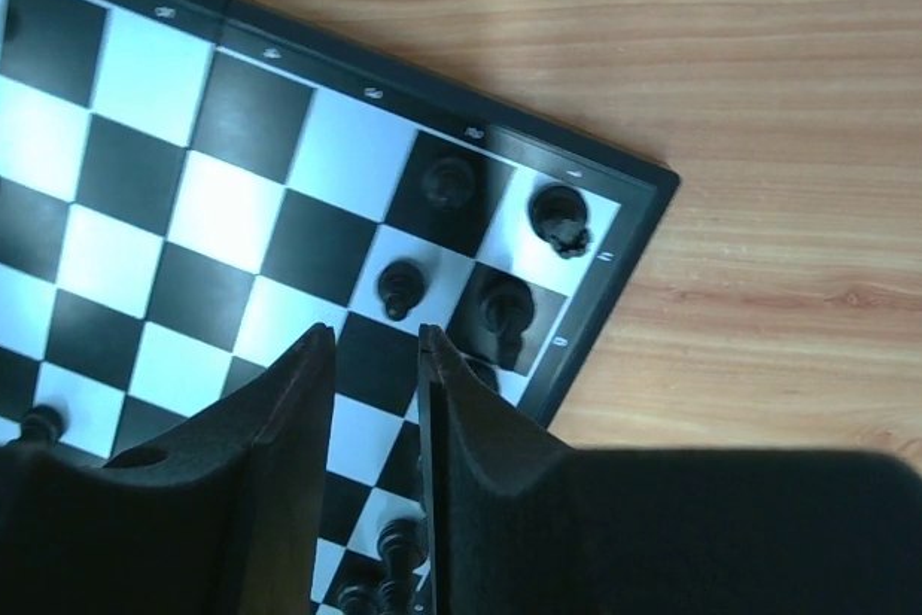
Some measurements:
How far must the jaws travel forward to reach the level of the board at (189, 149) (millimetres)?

roughly 71 mm

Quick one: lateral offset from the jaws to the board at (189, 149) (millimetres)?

left 59 mm

